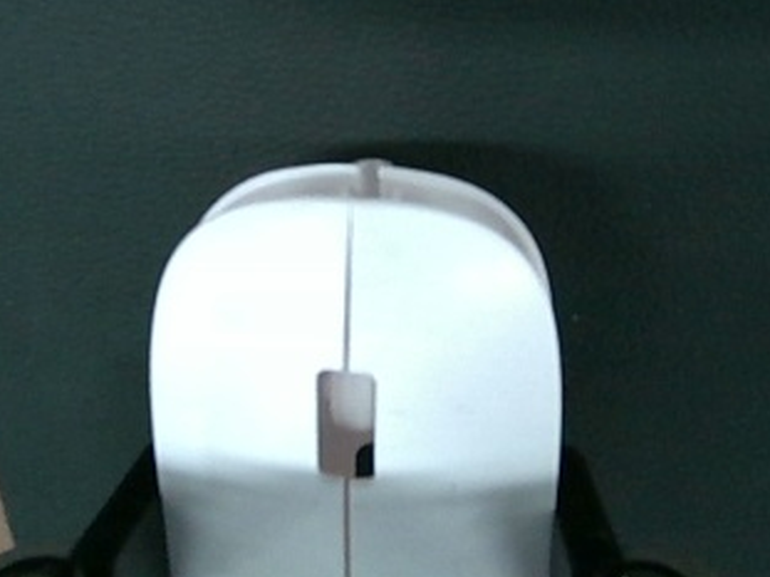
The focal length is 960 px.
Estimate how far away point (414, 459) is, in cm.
12.5
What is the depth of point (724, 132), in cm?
14.7
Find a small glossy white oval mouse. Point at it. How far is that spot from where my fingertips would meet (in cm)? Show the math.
Where the fingertips would meet: pixel (361, 527), depth ≈ 16.4 cm
Small glossy white oval mouse: pixel (355, 365), depth ≈ 12.2 cm
Forward = object depth − fingertip depth = 12.2 − 16.4 = -4.2 cm
Right of the fingertips ≈ 0.2 cm
Down from the fingertips ≈ -3.7 cm
Straight-line distance = √(forward² + right² + down²) = √((-4.2)² + 0.2² + (-3.7)²) = 5.6 cm
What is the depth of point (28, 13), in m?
0.149
